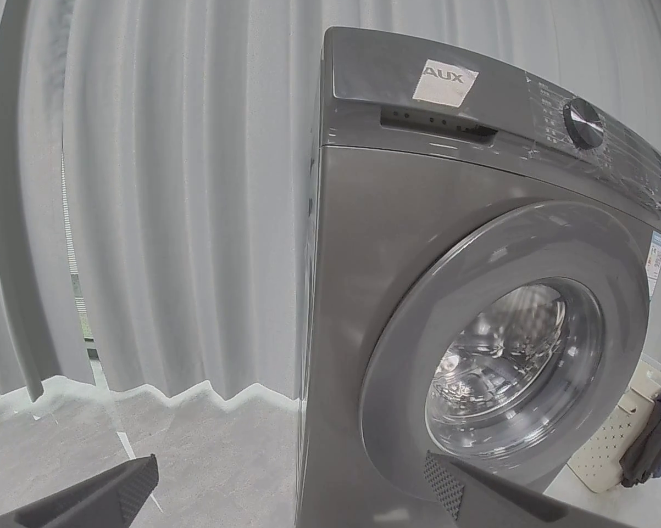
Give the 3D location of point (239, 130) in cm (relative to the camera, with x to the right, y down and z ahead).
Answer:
(-22.9, -36.4, 71.9)

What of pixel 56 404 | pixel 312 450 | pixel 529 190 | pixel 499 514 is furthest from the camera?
pixel 56 404

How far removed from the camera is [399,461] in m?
0.338

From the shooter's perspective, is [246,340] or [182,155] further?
[246,340]

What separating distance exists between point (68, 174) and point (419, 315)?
0.964 meters

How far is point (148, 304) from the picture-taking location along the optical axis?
0.759 meters

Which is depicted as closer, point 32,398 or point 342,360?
point 342,360

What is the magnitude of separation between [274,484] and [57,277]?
90.2cm

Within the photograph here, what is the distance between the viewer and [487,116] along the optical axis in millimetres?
259

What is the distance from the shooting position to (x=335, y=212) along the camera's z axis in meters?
0.281

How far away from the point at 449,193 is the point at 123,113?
85.5 cm

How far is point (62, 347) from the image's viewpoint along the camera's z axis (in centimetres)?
69.4

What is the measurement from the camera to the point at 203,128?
27.26 inches

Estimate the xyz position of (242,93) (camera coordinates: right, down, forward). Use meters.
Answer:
(-0.219, -0.468, 0.702)

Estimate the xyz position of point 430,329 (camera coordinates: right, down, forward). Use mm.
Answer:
(107, 66, 293)

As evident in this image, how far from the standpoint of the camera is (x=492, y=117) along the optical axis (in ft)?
0.852

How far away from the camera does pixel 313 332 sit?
315mm

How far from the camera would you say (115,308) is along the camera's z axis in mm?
750

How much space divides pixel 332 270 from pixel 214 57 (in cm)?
72.6

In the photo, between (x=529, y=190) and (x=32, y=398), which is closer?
(x=529, y=190)

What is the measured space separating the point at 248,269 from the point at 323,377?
1.761ft

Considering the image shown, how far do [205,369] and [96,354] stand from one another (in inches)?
16.61

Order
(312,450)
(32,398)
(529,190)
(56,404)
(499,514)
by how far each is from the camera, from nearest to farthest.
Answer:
(499,514), (529,190), (312,450), (32,398), (56,404)
